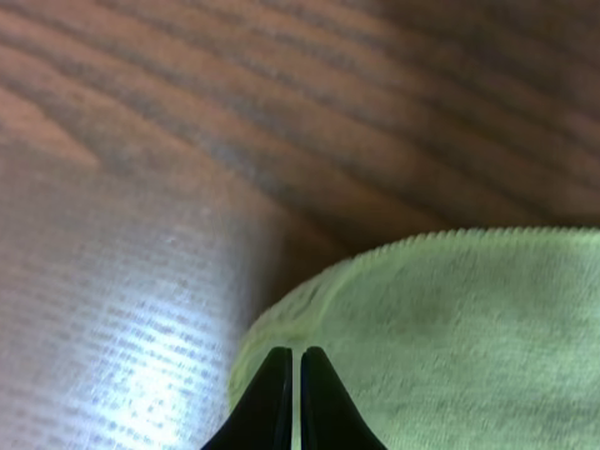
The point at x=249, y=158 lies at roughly 122 mm from the camera.
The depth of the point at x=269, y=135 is 122 mm.
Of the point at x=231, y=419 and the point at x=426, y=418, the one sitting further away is the point at x=426, y=418.
